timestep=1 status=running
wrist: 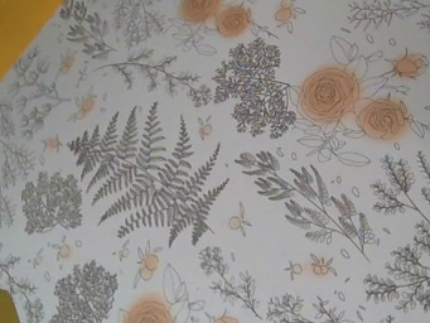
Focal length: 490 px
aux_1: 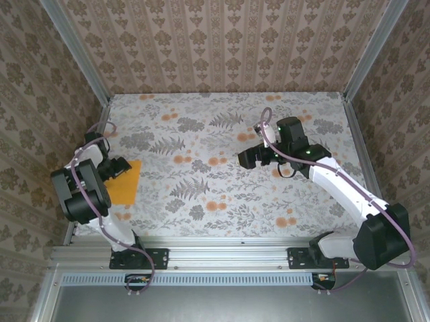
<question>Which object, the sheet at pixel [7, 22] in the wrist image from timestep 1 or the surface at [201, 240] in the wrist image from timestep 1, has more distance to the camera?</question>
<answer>the sheet at pixel [7, 22] in the wrist image from timestep 1</answer>
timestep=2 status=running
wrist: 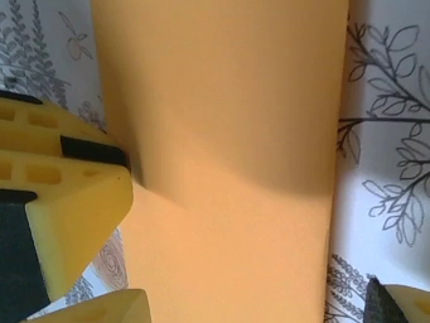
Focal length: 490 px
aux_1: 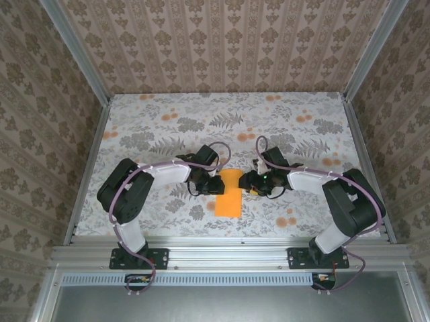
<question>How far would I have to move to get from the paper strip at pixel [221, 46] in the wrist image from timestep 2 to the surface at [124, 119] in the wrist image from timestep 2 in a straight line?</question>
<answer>58 mm</answer>
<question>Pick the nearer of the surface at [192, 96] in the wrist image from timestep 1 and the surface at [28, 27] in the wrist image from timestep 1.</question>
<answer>the surface at [192, 96] in the wrist image from timestep 1</answer>
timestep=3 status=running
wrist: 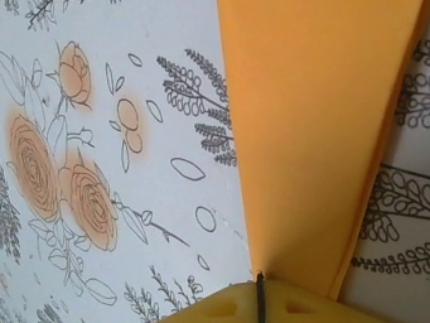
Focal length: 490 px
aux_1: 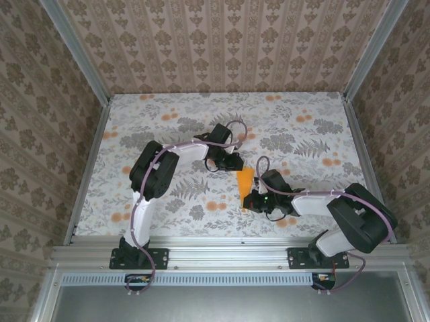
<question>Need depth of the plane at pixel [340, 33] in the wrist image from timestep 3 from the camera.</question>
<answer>63 mm</answer>
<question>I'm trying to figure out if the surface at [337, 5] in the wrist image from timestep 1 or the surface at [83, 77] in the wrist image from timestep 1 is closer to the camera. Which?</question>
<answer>the surface at [337, 5] in the wrist image from timestep 1</answer>
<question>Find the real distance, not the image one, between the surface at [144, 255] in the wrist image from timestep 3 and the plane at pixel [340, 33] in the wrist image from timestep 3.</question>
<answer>89 mm</answer>
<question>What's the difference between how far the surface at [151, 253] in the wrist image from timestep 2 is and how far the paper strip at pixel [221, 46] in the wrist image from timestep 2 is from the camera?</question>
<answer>66 mm</answer>
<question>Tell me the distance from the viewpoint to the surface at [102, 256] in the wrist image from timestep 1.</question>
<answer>372 mm</answer>
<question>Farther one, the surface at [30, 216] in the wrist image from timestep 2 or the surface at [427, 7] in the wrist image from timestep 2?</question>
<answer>the surface at [30, 216] in the wrist image from timestep 2</answer>
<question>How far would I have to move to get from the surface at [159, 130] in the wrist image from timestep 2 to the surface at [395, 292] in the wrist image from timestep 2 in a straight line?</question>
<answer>84 mm</answer>
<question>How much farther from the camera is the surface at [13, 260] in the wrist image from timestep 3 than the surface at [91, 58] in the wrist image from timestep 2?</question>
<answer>64 mm</answer>
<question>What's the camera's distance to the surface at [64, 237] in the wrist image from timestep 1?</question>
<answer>395 mm</answer>
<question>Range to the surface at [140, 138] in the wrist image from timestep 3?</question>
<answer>118 mm</answer>
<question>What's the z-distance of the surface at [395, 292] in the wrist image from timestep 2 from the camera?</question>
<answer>85 mm</answer>
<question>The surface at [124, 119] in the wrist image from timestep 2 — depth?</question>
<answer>162 mm</answer>
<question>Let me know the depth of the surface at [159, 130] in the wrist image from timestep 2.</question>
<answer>147 mm</answer>
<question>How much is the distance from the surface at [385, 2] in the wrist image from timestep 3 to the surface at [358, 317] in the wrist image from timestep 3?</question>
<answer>47 mm</answer>
